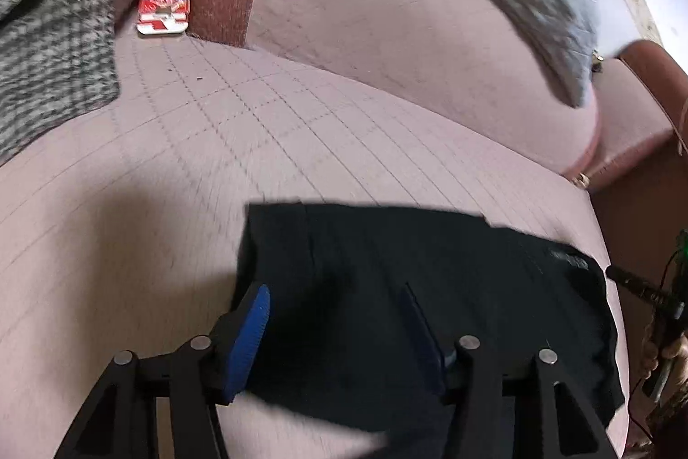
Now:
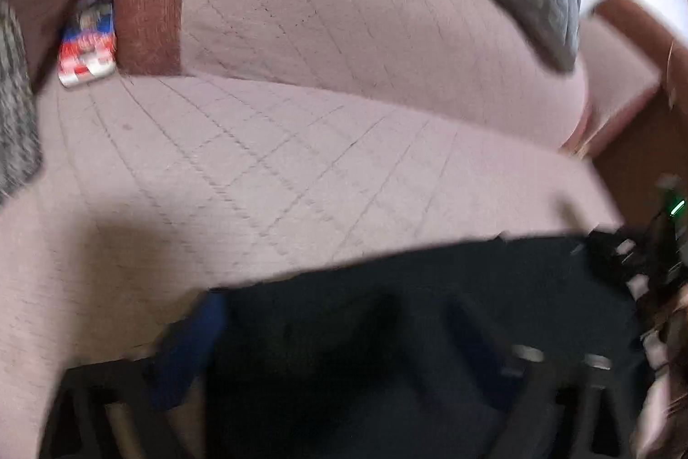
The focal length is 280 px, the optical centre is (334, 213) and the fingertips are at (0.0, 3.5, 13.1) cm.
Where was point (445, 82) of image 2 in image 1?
[461, 92]
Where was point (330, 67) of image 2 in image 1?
[367, 63]
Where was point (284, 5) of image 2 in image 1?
[339, 6]
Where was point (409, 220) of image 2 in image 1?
[412, 189]
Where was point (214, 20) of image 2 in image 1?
[280, 8]
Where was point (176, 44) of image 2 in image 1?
[244, 21]
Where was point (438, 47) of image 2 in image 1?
[460, 61]
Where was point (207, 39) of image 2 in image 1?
[271, 22]
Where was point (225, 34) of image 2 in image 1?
[287, 21]
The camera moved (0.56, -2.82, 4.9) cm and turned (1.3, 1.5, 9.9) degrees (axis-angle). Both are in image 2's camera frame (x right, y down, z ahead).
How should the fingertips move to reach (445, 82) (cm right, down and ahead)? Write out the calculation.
Same point in image 1: (461, 92)
Lens distortion: too large to triangulate
Depth ≈ 27.1 cm
Right of the camera ≈ 12.4 cm
Down from the camera ≈ -14.6 cm
From the fingertips = (right, down, depth) - fingertips = (12.4, -14.6, 27.1) - (0.0, 3.5, 13.1) = (12.4, -18.1, 14.0) cm
Between the fingers? no
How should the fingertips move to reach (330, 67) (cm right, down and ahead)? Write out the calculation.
Same point in image 1: (367, 63)
Lens distortion: too large to triangulate
Depth ≈ 24.2 cm
Right of the camera ≈ -0.4 cm
Down from the camera ≈ -14.0 cm
From the fingertips = (right, down, depth) - fingertips = (-0.4, -14.0, 24.2) - (0.0, 3.5, 13.1) = (-0.4, -17.5, 11.1) cm
Between the fingers? no
